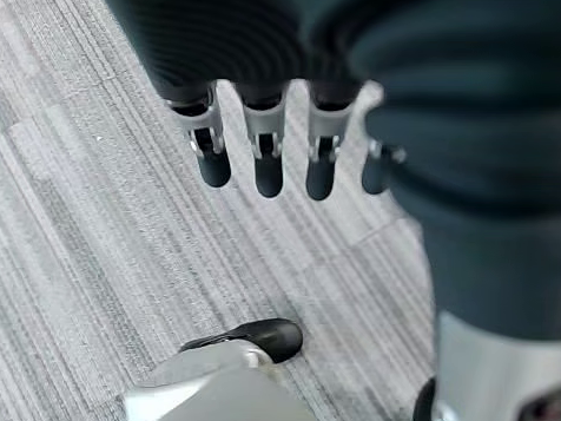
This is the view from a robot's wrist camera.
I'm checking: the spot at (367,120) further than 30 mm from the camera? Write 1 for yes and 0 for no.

1

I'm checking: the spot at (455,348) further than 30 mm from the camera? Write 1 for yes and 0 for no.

1

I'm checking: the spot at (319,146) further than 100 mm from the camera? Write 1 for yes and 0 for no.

1

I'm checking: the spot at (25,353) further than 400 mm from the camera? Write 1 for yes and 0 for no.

1

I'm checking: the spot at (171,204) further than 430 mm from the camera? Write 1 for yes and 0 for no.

1

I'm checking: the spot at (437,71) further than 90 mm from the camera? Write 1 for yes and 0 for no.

0

